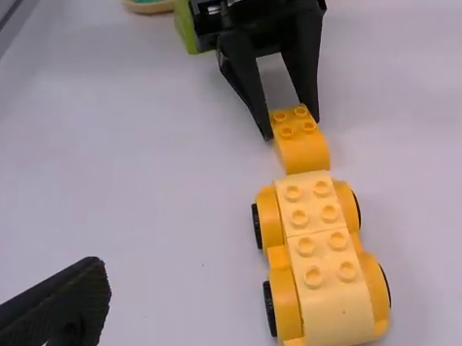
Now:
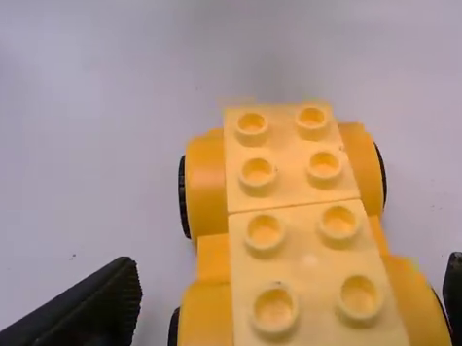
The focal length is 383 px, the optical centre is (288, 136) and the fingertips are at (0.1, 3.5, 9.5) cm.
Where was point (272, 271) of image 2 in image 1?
[311, 261]
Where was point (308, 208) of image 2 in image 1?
[323, 233]
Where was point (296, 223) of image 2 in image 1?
[319, 240]
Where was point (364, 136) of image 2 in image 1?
[347, 190]
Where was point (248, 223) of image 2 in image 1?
[298, 241]
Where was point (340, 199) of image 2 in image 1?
[337, 228]
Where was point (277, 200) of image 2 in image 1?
[309, 230]
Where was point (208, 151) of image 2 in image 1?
[268, 201]
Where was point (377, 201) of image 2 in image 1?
[355, 225]
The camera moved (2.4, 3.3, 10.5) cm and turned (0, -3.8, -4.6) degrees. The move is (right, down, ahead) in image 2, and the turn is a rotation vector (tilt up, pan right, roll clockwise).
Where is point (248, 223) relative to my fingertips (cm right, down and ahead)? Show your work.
In image 1: (298, 241)
Lens distortion: small
Without the rotation = (298, 241) rotated by (0, 3.8, 4.6) degrees = (315, 243)
Parallax in x = 315 - 248 = 67 px
Pixels from centre = 315 - 288 = 27 px
Depth = (focal length × move right - pixels from centre × move ahead) / parallax = (383 × 2.4 - 27 × 10.5) / 67 = (919.2 - 283.5) / 67 = 635.7 / 67 = 9.5 cm
Right of the camera = (x - centre x) × depth / focal length = (248 - 288) × 9.5 / 383 = -1.0 cm
Down from the camera = (y - centre y) × depth / focal length = (223 - 136) × 9.5 / 383 = 2.2 cm
Offset = (right, down, depth) - fingertips = (-1.0, 2.2, 9.5) - (0.1, 3.5, 9.5) = (-1.1, -1.3, 0.0) cm
Between the fingers? maybe
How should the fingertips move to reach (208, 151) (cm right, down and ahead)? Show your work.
In image 1: (268, 201)
Lens distortion: small
Without the rotation = (268, 201) rotated by (0, 3.8, 4.6) degrees = (288, 200)
Parallax in x = 288 - 208 = 80 px
Pixels from centre = 288 - 288 = 0 px
Depth = (focal length × move right - pixels from centre × move ahead) / parallax = (383 × 2.4 - 0 × 10.5) / 80 = (919.2 - 0) / 80 = 919.2 / 80 = 11.5 cm
Right of the camera = (x - centre x) × depth / focal length = (208 - 288) × 11.5 / 383 = -2.4 cm
Down from the camera = (y - centre y) × depth / focal length = (151 - 136) × 11.5 / 383 = 0.5 cm
Offset = (right, down, depth) - fingertips = (-2.4, 0.5, 11.5) - (0.1, 3.5, 9.5) = (-2.5, -3.0, 2.0) cm
Between the fingers? no
